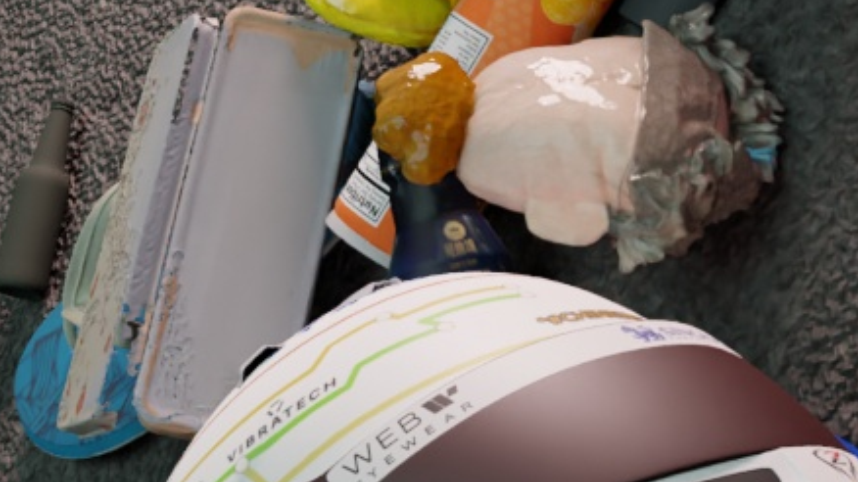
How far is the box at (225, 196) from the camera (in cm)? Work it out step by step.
Opposite edges: (271, 10), (160, 435)
Real size ≈ 22.0 cm
Size in the image = √((271 − 160)² + (435 − 10)²) = 439 px
Focal length ≈ 1800 px
Depth = focal length × real size / size in the image = 1800 × 22.0 / 439 = 90.2 cm
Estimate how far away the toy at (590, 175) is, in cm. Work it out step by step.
Opposite edges: (328, 222), (782, 108)
Real size ≈ 19.9 cm
Size in the image = √((782 − 328)² + (222 − 108)²) = 468 px
Depth = focal length × real size / size in the image = 1800 × 19.9 / 468 = 76.5 cm
